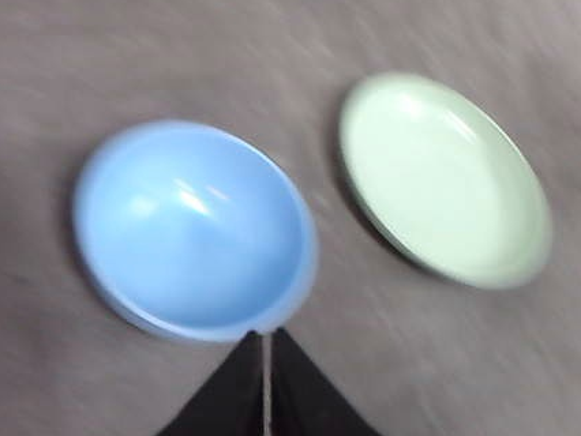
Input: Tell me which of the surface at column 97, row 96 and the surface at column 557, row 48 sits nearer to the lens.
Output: The surface at column 97, row 96 is in front.
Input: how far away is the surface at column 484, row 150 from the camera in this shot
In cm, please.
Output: 57.4cm or so.
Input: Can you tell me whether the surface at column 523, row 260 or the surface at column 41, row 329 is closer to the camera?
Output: That's the surface at column 41, row 329.
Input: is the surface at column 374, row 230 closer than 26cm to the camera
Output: no
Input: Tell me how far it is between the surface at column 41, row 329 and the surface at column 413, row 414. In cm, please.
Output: Roughly 24.0cm.
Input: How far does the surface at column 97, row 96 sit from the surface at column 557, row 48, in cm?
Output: roughly 59.1cm
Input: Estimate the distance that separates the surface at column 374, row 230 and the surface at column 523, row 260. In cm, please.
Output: It comes to 12.9cm.
